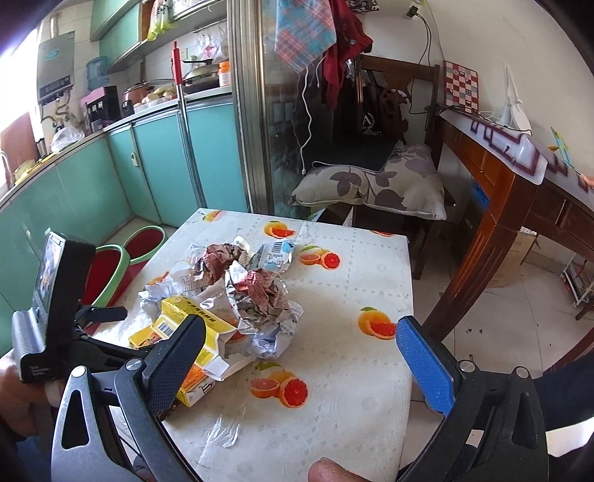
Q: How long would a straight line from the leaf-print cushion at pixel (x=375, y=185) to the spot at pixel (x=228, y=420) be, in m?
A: ~0.686 meters
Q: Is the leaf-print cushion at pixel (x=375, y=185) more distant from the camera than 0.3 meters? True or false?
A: true
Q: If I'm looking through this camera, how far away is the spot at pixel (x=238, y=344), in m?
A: Looks like 0.291 meters.
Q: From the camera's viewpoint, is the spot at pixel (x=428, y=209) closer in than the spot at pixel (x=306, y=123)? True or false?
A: true
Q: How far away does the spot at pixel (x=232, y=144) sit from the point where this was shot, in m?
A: 0.777 meters from the camera.
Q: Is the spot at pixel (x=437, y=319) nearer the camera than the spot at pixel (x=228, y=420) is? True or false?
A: false
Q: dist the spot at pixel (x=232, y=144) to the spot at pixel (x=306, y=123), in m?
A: Somewhere around 0.287 meters.
